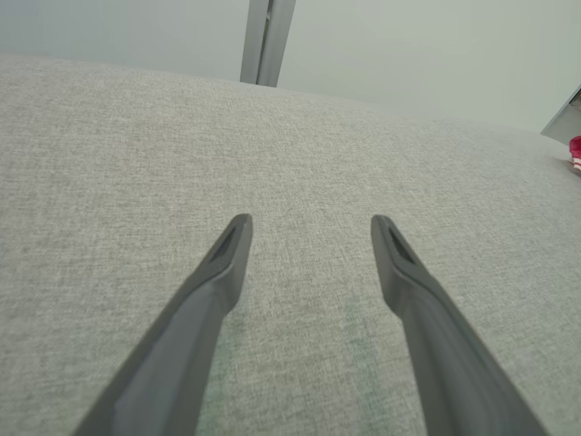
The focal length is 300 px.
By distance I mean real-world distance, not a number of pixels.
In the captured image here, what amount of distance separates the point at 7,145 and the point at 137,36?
42.6 centimetres

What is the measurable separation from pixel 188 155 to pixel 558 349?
22.0 cm

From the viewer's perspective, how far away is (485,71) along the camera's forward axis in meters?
0.697

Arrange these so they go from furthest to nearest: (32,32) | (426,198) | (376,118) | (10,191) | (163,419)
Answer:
(32,32) → (376,118) → (426,198) → (10,191) → (163,419)

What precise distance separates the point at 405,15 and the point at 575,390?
0.657 m

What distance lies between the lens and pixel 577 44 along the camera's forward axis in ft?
2.321

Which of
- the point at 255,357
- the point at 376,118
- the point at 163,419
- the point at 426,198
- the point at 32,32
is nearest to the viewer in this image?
the point at 163,419

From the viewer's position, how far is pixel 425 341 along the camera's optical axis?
0.208ft

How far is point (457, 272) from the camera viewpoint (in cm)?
15.6

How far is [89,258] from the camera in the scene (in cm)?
11.4

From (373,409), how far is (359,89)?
0.666m

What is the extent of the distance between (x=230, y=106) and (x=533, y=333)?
23.9cm

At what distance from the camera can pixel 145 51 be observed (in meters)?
0.484

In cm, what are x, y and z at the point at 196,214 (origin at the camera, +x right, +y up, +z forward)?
(-4.4, 0.2, 14.2)

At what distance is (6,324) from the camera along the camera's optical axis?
0.306 ft

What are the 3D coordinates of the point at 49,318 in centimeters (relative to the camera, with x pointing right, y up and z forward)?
(-7.9, -3.3, 9.8)

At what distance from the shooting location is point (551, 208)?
0.238 meters

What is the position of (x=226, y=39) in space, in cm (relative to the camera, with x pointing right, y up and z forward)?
(-11.1, 31.4, 50.4)

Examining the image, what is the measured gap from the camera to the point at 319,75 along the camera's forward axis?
1.971 feet

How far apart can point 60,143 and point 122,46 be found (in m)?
0.426

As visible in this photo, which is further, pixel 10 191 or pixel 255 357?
pixel 10 191

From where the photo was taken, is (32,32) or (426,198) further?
(32,32)

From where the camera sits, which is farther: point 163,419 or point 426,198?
point 426,198
